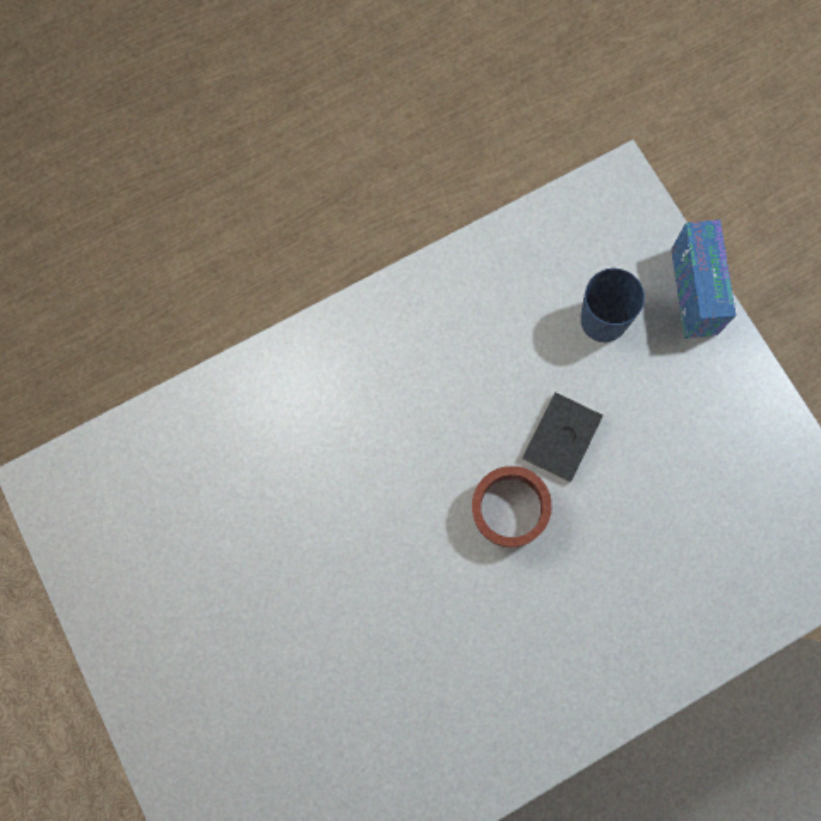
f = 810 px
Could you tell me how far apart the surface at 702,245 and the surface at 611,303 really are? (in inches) 5.5 inches.
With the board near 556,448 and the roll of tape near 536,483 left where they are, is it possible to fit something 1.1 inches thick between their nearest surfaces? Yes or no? No.
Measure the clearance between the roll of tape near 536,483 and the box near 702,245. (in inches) 10.8 inches.
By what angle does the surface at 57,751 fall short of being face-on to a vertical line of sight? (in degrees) 90 degrees.
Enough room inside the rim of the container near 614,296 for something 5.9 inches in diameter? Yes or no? No.
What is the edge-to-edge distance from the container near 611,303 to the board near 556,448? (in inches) 3.5 inches.
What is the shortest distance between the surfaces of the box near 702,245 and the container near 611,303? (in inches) 2.6 inches.
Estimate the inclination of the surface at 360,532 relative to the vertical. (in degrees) 90 degrees.
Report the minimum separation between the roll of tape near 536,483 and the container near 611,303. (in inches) 7.8 inches.
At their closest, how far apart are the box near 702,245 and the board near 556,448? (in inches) 6.1 inches.
